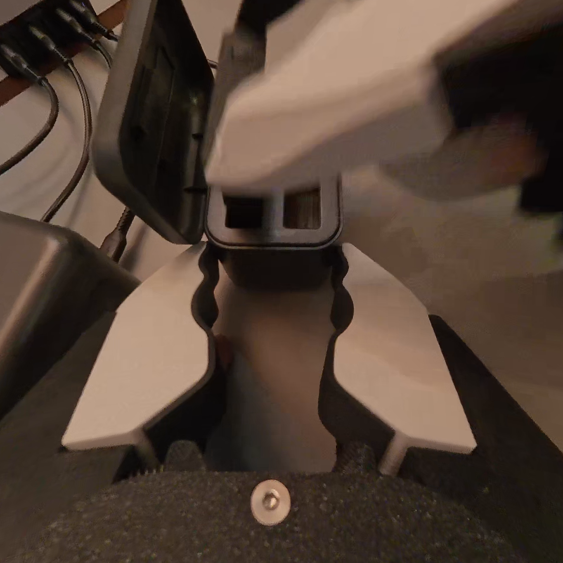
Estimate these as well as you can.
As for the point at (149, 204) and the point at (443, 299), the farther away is the point at (443, 299).
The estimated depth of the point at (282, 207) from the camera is 11 cm.
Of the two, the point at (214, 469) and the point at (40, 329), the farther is the point at (214, 469).
